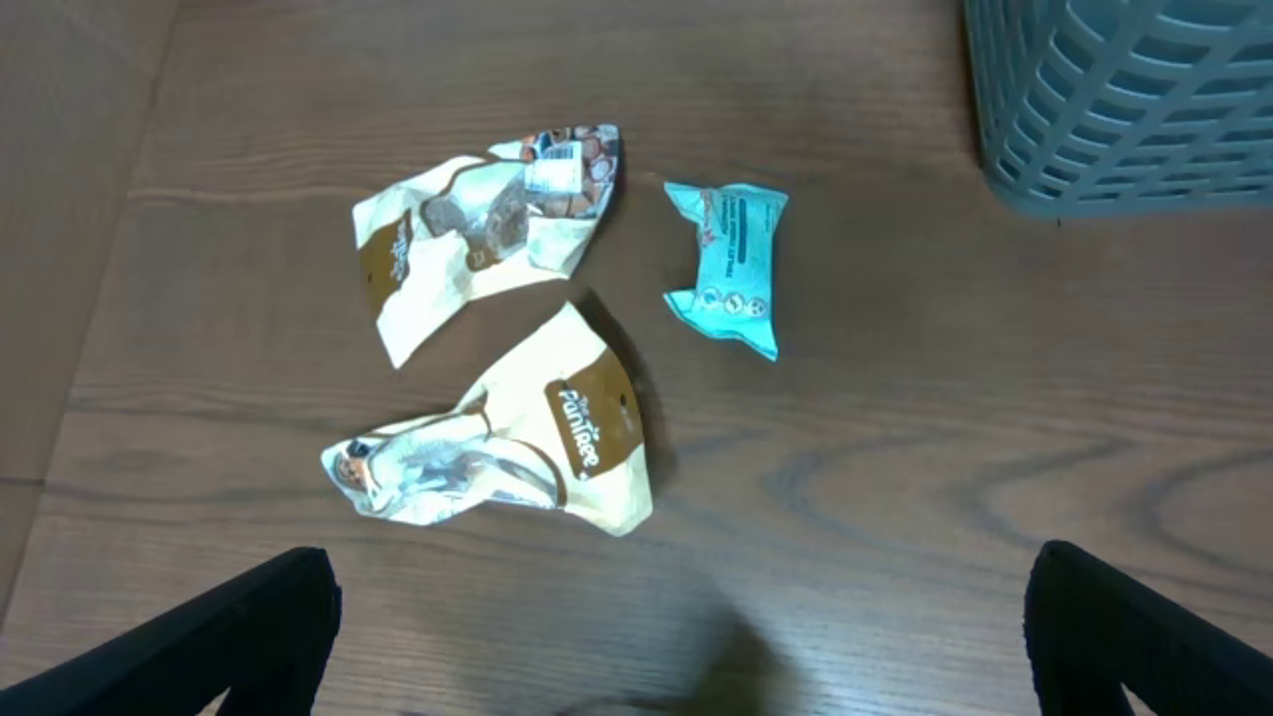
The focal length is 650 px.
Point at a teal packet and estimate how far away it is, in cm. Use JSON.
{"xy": [727, 307], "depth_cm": 40.4}
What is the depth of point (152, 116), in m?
0.601
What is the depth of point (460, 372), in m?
0.476
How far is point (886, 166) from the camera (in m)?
0.453
